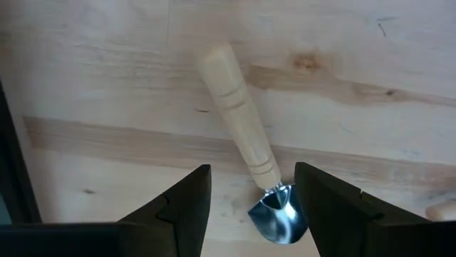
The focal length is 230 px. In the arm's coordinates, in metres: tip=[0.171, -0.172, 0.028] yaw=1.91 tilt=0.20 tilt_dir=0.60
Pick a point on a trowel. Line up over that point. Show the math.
Trowel: at (246, 153)
Going straight down, the gripper lands at: (245, 140)
Gap right in the image ≈ 0.000 m
Gap up in the image ≈ -0.009 m
Image right, in the arm's axes = (cos(yaw), sin(yaw)) = (cos(1.91), sin(1.91)) = (-0.333, 0.943)
Image up, in the arm's axes = (-sin(yaw), cos(yaw)) = (-0.943, -0.333)
Move = gap right × image right + gap up × image up = 0.000 × (-0.333, 0.943) + (-0.009) × (-0.943, -0.333) = (0.008, 0.003) m
New position = tip + move = (0.171, -0.172) + (0.008, 0.003) = (0.179, -0.169) m
Distance to move = √(0.008² + 0.003²) = 0.009 m
Lined up already (within 0.02 m)? 0.009 < 0.02, so yes
